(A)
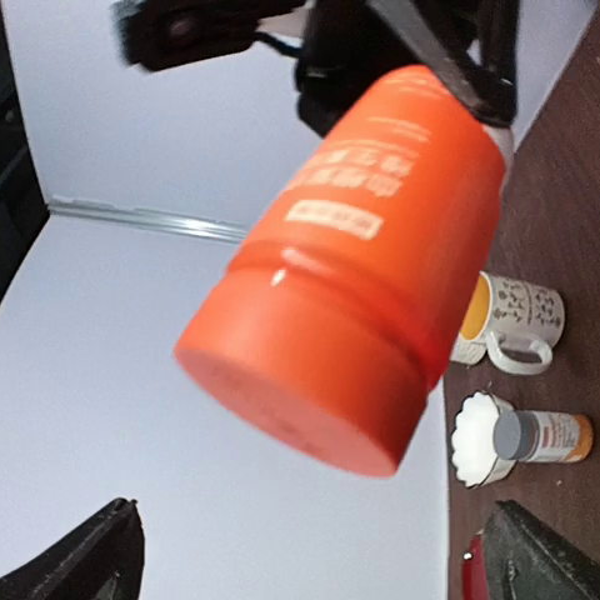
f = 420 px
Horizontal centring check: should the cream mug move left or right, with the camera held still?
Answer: left
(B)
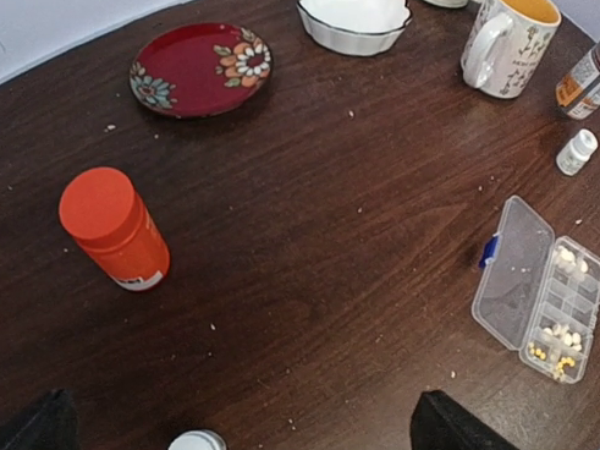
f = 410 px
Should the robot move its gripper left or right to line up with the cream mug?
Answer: right
